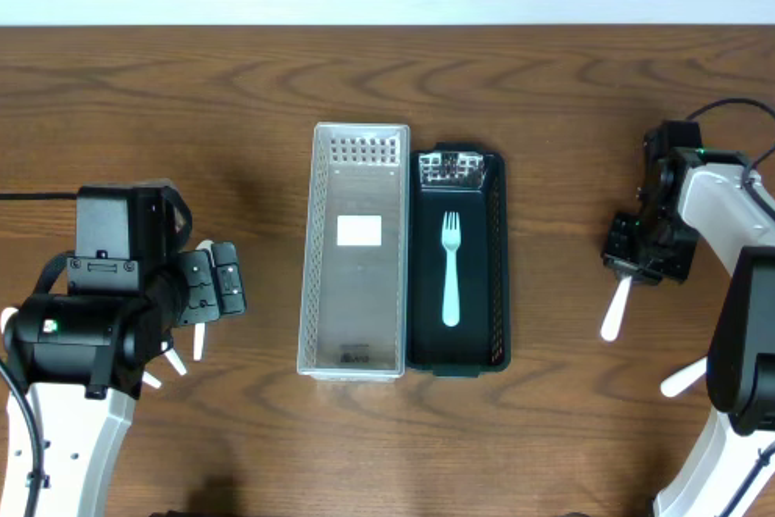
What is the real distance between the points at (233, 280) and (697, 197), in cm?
43.3
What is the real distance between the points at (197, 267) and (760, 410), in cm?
46.0
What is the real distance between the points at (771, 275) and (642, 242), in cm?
32.0
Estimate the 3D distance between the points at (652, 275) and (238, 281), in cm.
50.9
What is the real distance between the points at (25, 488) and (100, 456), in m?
0.044
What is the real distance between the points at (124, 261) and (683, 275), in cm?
64.0
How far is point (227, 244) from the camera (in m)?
0.648
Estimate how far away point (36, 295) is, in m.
0.461
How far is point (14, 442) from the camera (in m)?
0.425
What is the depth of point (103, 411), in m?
0.433
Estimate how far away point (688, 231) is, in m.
0.764
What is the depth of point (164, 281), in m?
0.570
